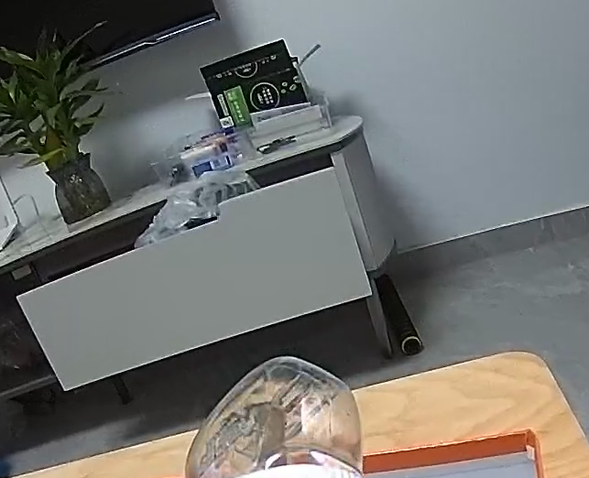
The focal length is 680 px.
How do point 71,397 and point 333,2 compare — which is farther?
point 71,397

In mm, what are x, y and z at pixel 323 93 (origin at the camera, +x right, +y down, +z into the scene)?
(64, -335, 1544)

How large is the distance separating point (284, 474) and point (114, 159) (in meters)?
1.552

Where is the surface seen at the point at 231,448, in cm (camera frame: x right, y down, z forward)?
(-1.4, 4.4, 14.0)

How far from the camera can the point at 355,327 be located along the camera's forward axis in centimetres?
148.4

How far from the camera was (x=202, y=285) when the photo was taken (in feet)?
3.852

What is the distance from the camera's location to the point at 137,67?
1.526 m

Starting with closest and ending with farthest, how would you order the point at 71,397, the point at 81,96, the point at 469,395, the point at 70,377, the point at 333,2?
the point at 469,395 < the point at 70,377 < the point at 81,96 < the point at 333,2 < the point at 71,397

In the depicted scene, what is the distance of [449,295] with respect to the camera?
1.529m

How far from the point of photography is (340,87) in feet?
5.051

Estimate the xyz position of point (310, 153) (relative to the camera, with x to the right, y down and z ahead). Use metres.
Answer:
(0.027, -0.155, 1.222)

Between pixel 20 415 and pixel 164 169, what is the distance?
2.322 ft

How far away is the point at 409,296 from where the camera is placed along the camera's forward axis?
1.588 meters

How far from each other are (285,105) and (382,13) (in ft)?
1.016

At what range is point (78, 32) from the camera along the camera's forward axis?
1.429 meters

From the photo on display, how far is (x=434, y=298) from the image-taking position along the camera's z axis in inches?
60.52

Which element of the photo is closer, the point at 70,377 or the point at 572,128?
the point at 70,377

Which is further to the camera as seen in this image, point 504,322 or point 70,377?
point 504,322

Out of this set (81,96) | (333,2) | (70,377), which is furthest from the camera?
(333,2)

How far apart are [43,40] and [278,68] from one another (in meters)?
0.503

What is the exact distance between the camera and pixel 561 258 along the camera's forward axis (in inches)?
61.04

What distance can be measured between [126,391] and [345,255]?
26.88 inches

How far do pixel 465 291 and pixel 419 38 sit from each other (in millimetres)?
588
